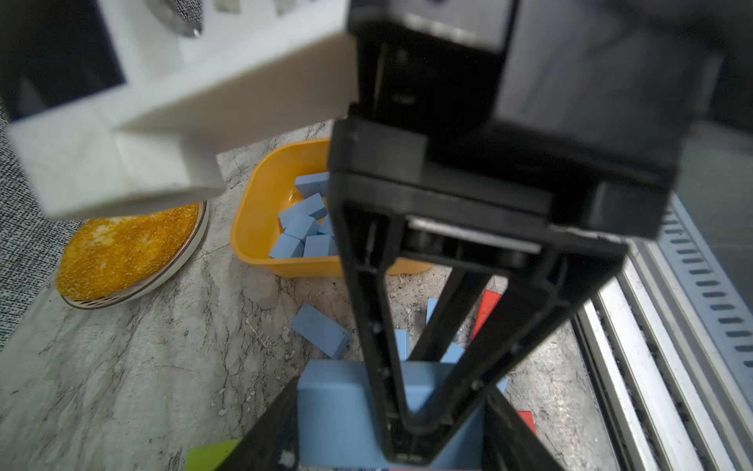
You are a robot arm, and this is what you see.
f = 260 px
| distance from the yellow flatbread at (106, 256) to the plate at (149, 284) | 2.3 inches. |
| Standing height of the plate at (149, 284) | 1.6 inches. |
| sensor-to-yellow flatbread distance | 11.5 inches. |
